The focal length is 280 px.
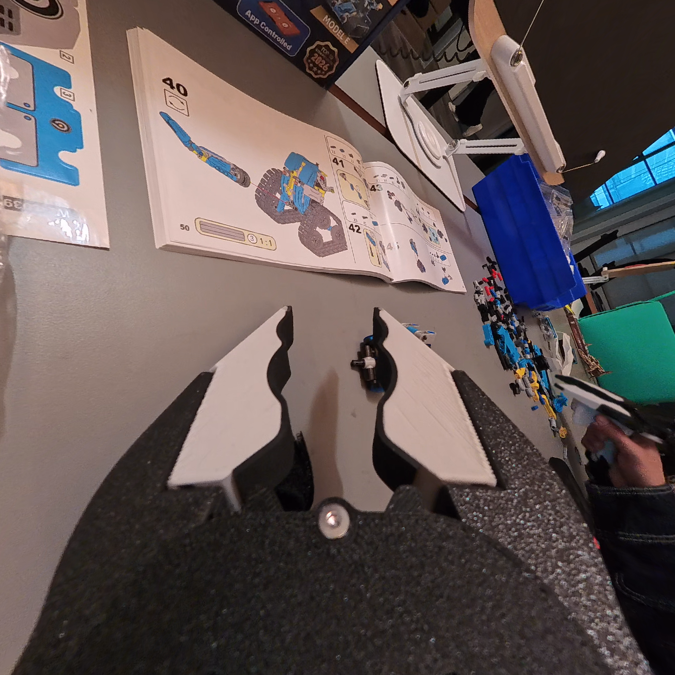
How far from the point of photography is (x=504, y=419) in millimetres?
76

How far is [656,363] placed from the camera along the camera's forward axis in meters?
1.082

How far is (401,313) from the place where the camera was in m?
0.264

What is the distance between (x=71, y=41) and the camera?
0.129 m

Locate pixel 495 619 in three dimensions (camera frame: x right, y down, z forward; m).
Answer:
(0.023, 0.041, 0.041)

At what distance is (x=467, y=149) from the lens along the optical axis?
1.560 feet

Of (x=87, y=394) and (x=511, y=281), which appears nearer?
(x=87, y=394)

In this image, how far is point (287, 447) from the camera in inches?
2.85

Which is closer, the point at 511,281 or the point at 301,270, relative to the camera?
the point at 301,270

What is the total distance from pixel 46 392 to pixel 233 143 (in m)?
0.165

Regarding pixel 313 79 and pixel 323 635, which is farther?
pixel 313 79

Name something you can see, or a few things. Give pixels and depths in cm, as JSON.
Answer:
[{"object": "grey table", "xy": [109, 347], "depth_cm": 10.8}, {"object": "open instruction booklet", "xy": [255, 190], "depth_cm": 17.8}, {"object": "sticker sheet", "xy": [47, 128], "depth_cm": 11.3}, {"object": "green box", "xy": [631, 347], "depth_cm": 113.1}, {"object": "dark product box", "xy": [292, 33], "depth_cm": 22.8}]

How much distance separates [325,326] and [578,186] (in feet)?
1.754

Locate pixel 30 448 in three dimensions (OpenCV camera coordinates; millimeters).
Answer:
(-95, 34, 88)

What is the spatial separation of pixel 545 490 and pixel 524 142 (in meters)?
0.464

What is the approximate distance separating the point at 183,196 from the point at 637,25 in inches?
19.06

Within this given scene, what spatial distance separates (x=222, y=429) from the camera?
7.3cm

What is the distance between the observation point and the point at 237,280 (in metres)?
0.155
